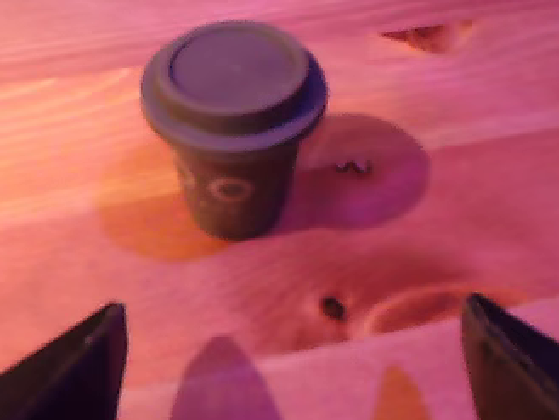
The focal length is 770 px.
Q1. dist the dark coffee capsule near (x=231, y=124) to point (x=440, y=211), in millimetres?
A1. 64 millimetres

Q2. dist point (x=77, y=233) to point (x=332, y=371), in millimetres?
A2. 63 millimetres

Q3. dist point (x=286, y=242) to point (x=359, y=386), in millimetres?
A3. 36 millimetres

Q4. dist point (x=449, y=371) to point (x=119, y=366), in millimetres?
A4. 65 millimetres

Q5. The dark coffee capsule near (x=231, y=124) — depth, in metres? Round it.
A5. 0.14 metres

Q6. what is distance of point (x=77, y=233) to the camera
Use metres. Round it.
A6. 0.17 metres

